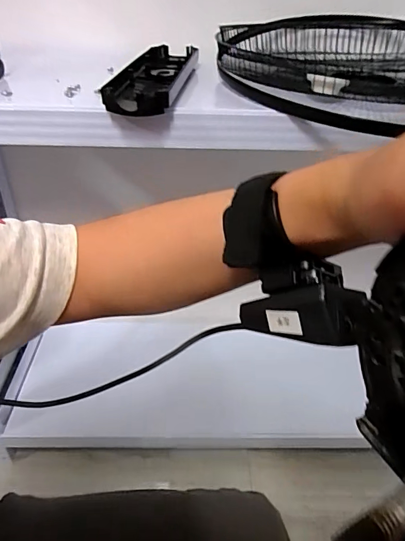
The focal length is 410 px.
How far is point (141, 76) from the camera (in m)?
0.649
